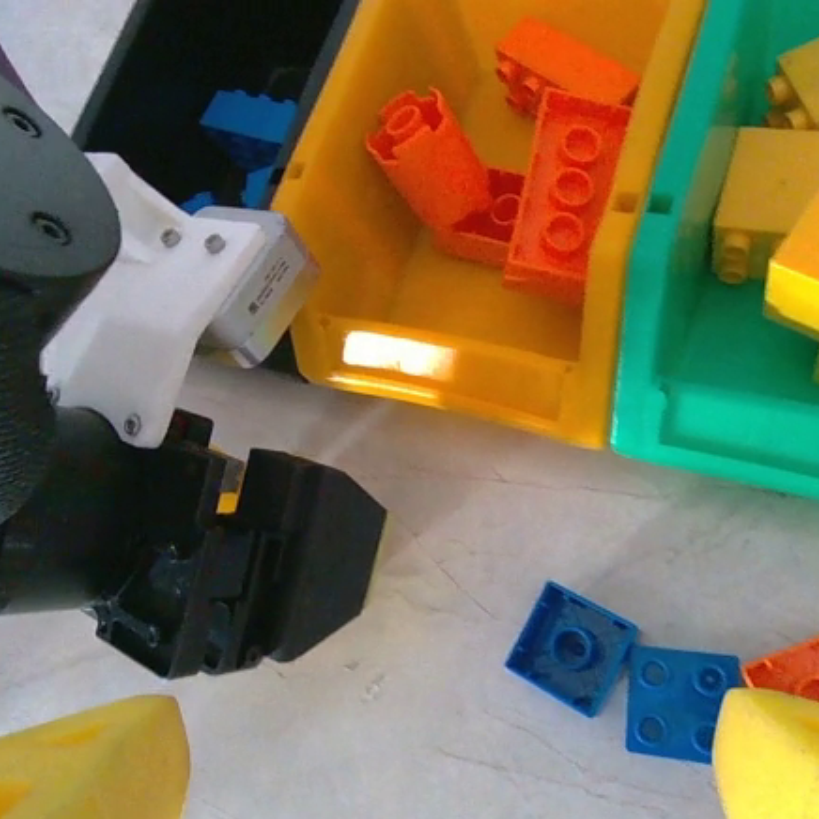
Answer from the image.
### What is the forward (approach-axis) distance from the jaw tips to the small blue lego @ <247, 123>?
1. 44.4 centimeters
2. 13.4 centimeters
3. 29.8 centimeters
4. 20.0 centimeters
3.

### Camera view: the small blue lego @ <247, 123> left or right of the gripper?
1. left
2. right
1.

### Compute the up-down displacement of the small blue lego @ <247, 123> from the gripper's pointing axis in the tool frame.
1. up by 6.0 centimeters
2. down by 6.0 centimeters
1.

